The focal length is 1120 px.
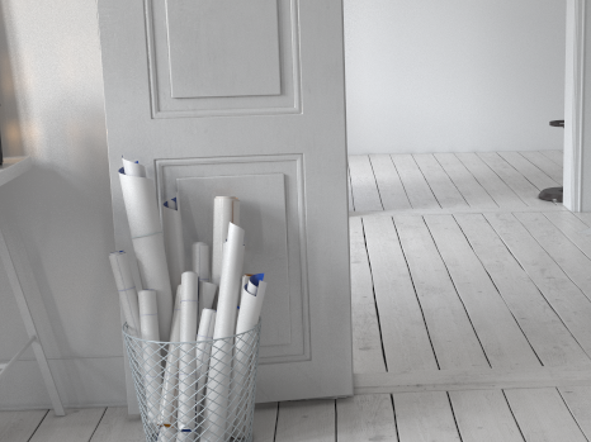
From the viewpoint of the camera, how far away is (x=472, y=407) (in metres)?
3.34

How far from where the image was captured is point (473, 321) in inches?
168

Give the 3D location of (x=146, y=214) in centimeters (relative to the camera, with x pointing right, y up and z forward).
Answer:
(-40, 2, 312)

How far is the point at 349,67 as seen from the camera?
906 centimetres

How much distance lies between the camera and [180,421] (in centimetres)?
299

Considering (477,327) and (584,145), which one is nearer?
(477,327)

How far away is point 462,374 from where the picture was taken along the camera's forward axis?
3.63 meters

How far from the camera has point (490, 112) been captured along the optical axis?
358 inches

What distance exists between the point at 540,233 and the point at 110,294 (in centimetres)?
302

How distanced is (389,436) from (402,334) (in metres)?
1.00

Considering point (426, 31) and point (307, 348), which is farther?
point (426, 31)

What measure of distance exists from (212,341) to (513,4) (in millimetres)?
6505

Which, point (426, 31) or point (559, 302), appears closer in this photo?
point (559, 302)

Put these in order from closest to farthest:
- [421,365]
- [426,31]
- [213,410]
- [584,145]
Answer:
[213,410] → [421,365] → [584,145] → [426,31]

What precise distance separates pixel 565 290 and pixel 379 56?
470cm

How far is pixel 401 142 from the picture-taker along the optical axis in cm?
916

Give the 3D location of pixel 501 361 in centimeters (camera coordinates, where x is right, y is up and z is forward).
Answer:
(70, -48, 376)

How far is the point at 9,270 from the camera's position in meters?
3.36

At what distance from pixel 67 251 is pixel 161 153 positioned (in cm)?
45

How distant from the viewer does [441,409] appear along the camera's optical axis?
10.9 ft

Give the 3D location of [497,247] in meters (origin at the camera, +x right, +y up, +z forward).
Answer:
(1.00, -0.13, 5.53)

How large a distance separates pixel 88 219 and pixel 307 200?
0.65 m

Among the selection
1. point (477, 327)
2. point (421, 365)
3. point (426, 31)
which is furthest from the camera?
point (426, 31)
